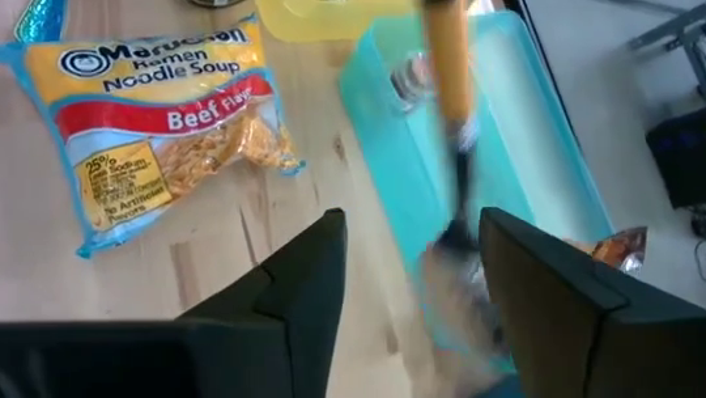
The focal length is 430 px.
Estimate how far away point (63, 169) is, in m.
0.227
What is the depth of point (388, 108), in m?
0.292
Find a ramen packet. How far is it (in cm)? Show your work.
Position in the image: (158, 105)
Edges: (57, 146), (264, 61)
Size in pixels = sqrt((264 - 57)**2 + (146 - 61)**2) = 224 px
Physical size ~ 11.7 cm
Depth = focal length * physical size / size in pixels = 430 * 11.7 / 224 = 22.5 cm
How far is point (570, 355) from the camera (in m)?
0.072
